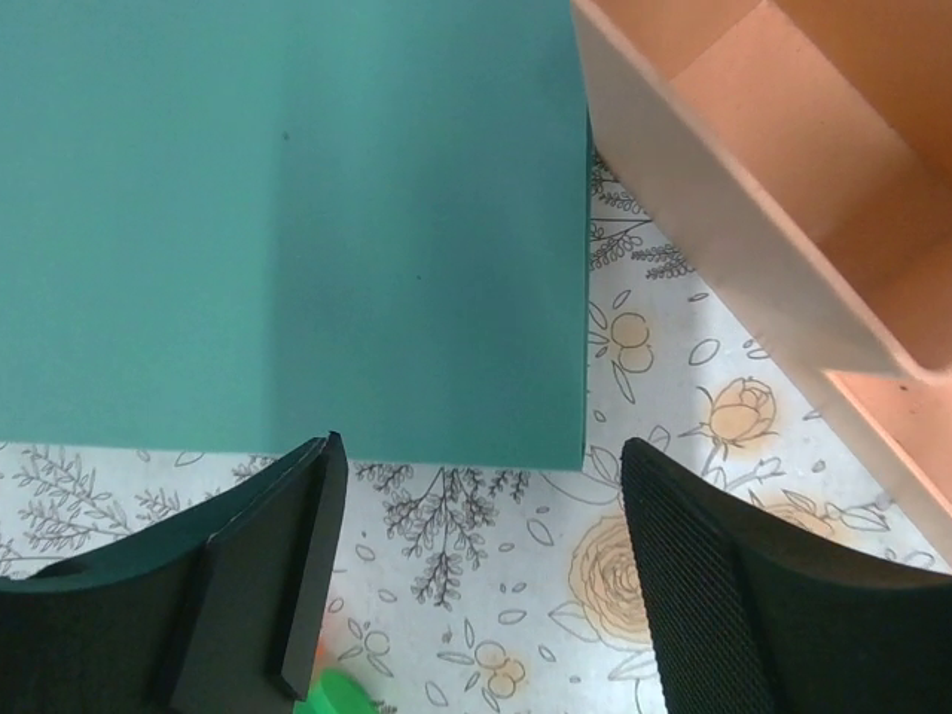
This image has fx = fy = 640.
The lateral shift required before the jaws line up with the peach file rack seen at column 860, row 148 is 100 millimetres right.
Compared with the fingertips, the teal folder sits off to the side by 86 millimetres left.
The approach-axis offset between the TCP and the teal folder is 91 millimetres.
